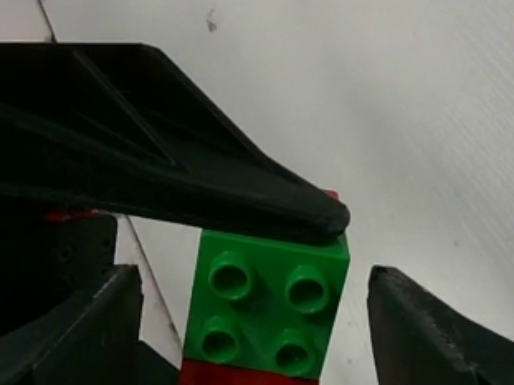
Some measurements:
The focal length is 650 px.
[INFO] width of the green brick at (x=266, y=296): 3.0 centimeters
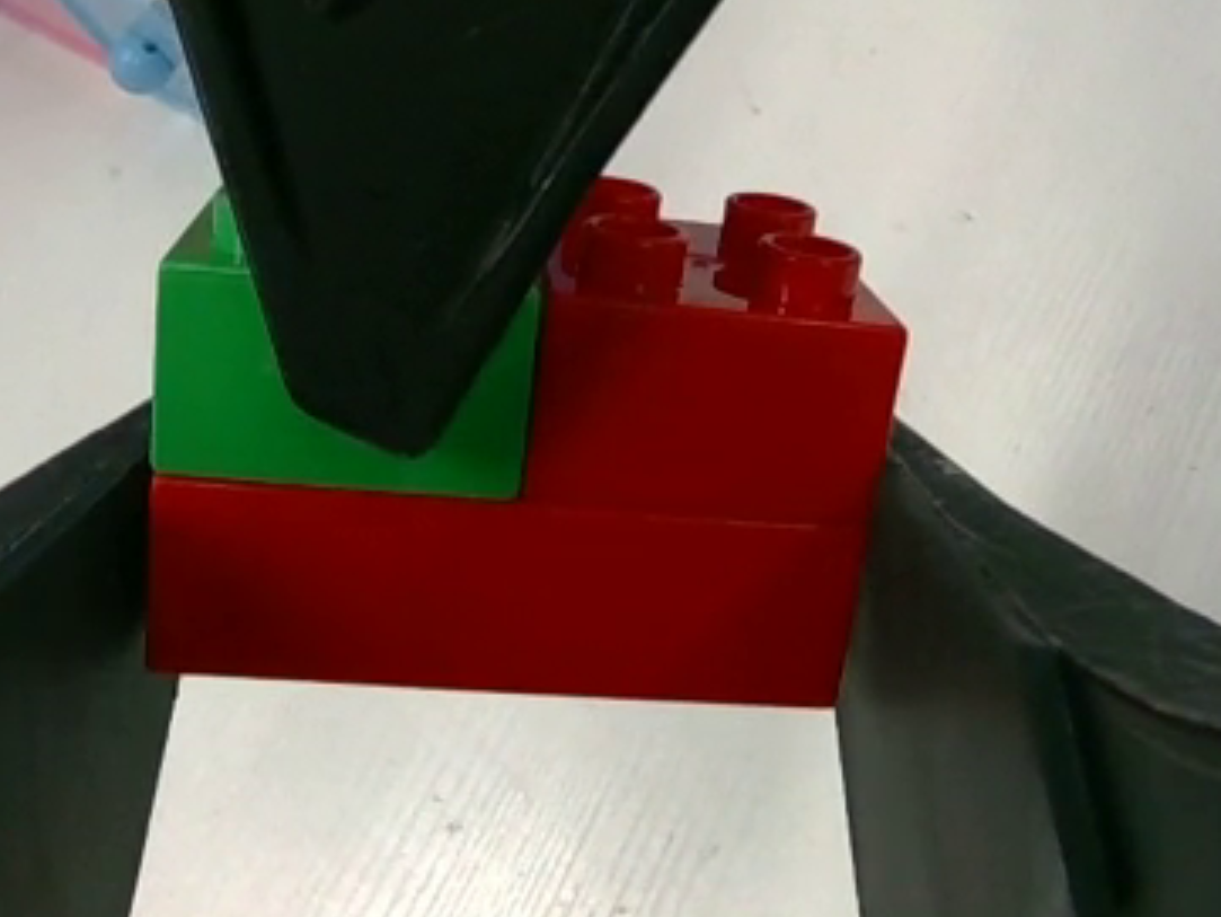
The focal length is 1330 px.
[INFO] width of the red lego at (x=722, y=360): 3.1 centimeters
